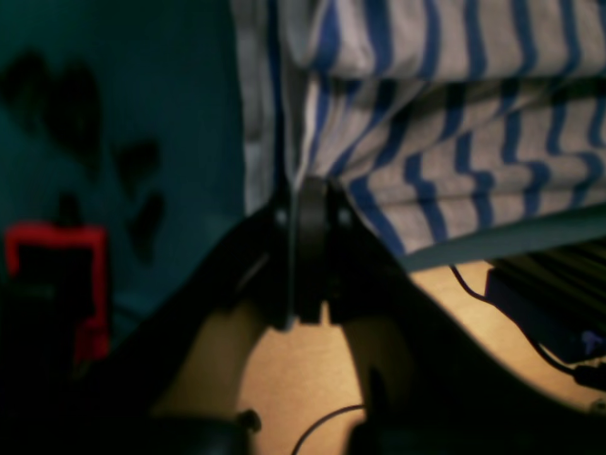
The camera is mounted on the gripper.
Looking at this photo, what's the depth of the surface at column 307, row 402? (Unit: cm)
That's 115.4 cm.
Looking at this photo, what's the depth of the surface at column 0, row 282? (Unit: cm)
That's 12.5 cm.
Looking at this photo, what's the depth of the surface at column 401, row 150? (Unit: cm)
That's 13.2 cm.
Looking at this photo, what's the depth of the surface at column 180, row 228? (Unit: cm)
That's 13.4 cm.
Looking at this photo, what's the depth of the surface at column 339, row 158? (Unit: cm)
That's 12.0 cm.
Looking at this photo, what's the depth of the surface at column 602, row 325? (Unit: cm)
That's 30.6 cm.
